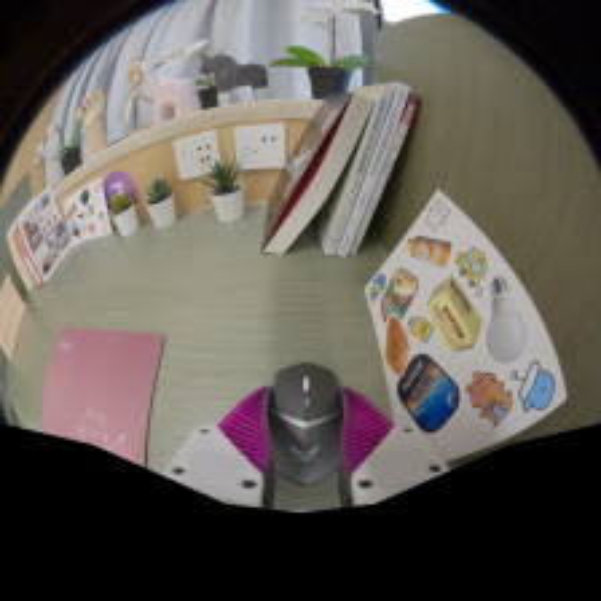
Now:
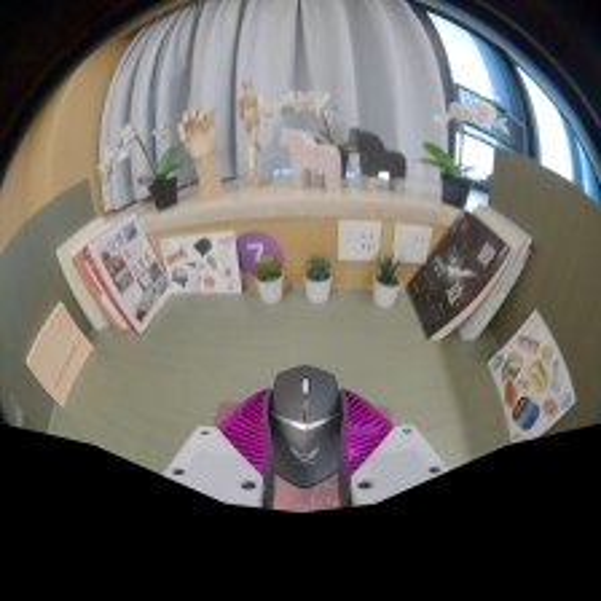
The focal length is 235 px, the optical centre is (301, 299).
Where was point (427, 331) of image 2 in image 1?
[264, 241]
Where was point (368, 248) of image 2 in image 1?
[208, 160]
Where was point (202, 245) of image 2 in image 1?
[85, 196]
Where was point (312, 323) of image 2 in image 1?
[146, 247]
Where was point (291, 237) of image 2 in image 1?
[139, 168]
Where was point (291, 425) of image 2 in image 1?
moved
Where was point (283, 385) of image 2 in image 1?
moved
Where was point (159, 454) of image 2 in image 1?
[33, 377]
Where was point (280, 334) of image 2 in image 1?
[117, 261]
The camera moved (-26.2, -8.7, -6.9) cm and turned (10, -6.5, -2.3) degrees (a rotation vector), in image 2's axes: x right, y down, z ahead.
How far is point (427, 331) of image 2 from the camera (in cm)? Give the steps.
Same point in image 1: (264, 241)
Lens distortion: too large to triangulate
Estimated depth ≈ 41.5 cm
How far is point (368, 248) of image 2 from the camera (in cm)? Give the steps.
Same point in image 1: (208, 160)
Lens distortion: too large to triangulate
Estimated depth ≈ 47.9 cm
